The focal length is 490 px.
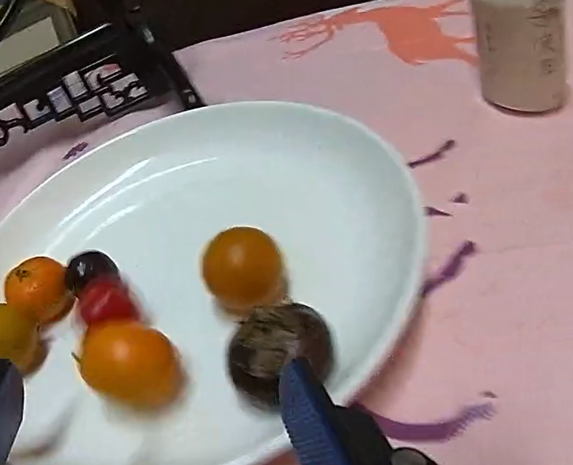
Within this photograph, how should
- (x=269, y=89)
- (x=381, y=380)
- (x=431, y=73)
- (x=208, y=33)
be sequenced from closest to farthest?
(x=381, y=380) → (x=431, y=73) → (x=269, y=89) → (x=208, y=33)

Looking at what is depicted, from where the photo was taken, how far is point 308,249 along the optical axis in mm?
243

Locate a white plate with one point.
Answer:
(242, 154)

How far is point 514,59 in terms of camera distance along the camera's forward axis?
265 millimetres

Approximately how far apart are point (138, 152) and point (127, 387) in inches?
7.58

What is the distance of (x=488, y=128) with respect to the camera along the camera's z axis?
0.940ft

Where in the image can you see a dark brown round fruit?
(281, 348)

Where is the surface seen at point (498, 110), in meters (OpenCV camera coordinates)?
(0.146, -0.079, 0.298)

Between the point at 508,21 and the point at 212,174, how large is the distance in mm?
212

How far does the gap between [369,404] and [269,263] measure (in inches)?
2.82

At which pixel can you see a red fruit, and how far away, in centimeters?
[111, 304], 20.6 centimeters

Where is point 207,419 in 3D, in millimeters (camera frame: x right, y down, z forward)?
(-29, 75, 183)

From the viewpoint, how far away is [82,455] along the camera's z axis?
17.5cm

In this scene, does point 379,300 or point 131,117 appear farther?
point 131,117

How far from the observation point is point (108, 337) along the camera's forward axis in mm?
175

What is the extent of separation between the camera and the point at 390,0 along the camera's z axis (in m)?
0.480

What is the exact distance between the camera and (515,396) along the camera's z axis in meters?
0.165

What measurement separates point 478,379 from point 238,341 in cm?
9.6

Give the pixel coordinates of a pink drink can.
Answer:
(523, 35)

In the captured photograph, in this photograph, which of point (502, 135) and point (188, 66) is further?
point (188, 66)

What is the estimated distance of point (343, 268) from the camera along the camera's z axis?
0.747ft
